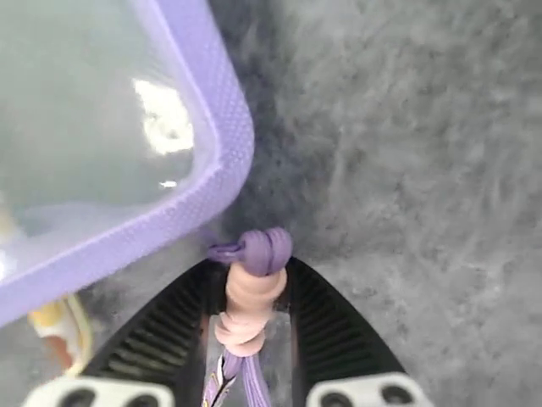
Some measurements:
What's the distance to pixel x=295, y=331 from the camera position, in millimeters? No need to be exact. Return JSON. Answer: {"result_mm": 99}
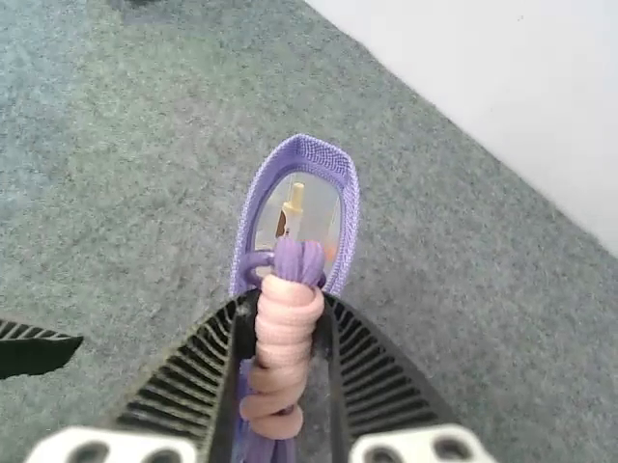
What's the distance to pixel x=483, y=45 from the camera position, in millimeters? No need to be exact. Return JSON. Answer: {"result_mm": 407}
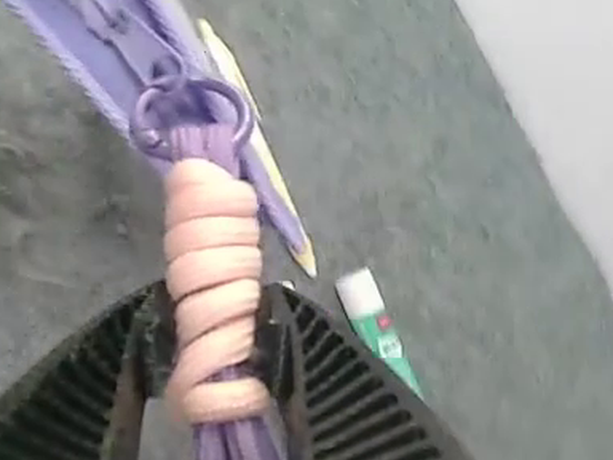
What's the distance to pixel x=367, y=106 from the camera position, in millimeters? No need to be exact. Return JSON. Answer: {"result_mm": 411}
